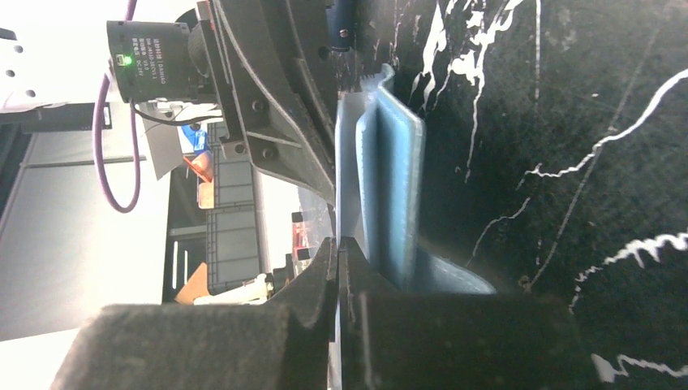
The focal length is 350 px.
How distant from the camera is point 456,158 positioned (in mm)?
156

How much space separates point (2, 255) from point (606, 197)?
11.360ft

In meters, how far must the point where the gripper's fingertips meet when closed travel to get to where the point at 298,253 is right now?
0.77

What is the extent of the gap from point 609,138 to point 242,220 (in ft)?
8.53

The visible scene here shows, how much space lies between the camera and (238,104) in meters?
0.20

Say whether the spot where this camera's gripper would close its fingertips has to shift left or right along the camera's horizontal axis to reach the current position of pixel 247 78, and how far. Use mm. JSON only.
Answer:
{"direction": "left", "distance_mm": 46}

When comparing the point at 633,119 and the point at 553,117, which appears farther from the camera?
the point at 553,117

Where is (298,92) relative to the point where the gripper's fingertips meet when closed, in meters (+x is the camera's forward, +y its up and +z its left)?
(0.035, 0.073, 0.016)

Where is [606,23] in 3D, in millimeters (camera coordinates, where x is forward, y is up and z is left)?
(84, 42, -63)

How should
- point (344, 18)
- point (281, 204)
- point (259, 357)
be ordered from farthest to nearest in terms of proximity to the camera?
point (281, 204)
point (344, 18)
point (259, 357)

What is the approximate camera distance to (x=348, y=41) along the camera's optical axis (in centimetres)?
29.1

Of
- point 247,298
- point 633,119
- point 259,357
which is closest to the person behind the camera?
point 259,357

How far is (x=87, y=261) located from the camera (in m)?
2.50

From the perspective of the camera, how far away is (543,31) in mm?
102

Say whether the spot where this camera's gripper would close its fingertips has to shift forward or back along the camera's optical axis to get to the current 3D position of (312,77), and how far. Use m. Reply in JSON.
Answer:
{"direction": "forward", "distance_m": 0.034}

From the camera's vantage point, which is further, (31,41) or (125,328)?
(31,41)

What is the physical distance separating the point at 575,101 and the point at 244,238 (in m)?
2.52

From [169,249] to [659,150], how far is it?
3.00 metres

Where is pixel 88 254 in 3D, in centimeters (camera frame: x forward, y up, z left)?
(252.5, -40.6, 186.1)

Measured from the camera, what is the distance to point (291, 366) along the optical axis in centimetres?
4.0

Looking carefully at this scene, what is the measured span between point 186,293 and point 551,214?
2.66 meters

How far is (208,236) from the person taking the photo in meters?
2.47

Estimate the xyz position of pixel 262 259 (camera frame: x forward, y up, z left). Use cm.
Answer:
(240.5, -41.6, 56.1)

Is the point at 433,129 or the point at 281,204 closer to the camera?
the point at 433,129

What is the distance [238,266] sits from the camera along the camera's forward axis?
236.7cm

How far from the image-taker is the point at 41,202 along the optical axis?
2695 mm

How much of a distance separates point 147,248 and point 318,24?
9.378 ft
